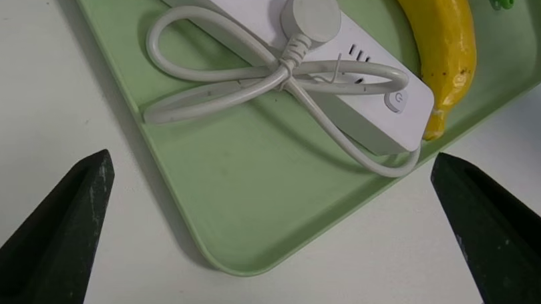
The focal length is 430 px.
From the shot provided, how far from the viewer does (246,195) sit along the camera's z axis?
25.7cm

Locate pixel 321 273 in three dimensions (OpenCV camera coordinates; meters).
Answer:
(0.033, 0.081, 0.283)

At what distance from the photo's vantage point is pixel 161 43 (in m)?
0.237

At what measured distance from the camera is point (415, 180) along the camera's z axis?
0.331 meters

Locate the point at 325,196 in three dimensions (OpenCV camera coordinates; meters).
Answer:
(0.036, 0.029, 0.286)

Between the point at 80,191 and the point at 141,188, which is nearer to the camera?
the point at 80,191

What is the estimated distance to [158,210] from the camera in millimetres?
232

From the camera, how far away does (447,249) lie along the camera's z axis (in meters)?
0.345

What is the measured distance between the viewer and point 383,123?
0.897 ft

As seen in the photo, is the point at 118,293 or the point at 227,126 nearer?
the point at 118,293

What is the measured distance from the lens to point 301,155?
27.9cm

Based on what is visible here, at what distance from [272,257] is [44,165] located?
0.453ft

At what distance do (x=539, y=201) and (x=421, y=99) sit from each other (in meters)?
0.205

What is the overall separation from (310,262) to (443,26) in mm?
184

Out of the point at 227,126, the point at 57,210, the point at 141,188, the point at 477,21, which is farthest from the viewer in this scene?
the point at 477,21

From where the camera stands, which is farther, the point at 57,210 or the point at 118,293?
the point at 118,293

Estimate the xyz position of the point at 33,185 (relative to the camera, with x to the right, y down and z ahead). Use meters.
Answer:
(-0.116, 0.016, 0.202)

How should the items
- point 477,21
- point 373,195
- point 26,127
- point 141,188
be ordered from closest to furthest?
point 26,127
point 141,188
point 373,195
point 477,21

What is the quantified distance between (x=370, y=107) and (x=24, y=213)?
0.659ft

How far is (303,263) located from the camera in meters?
0.276

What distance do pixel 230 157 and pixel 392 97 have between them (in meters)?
0.107

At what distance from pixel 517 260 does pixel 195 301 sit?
18.8 cm

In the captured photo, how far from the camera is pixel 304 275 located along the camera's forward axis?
276 millimetres
